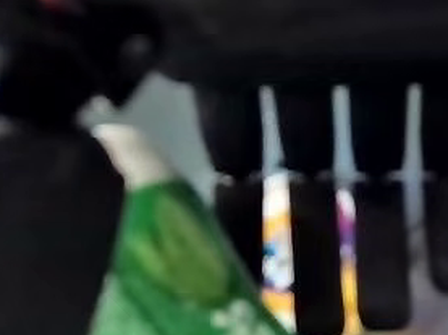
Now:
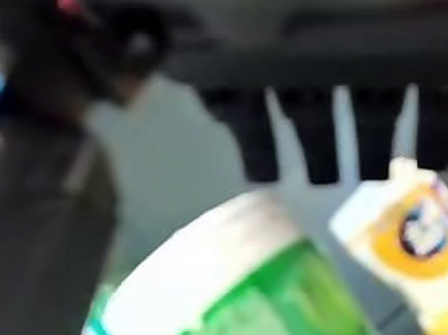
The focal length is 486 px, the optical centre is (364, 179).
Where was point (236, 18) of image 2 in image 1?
on the gripper
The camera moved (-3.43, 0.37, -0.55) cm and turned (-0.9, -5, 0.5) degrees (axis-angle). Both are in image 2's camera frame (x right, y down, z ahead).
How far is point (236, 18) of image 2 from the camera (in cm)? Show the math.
Match in image 1: it moves with the camera, so can't triangulate
Estimated depth ≈ 5.7 cm
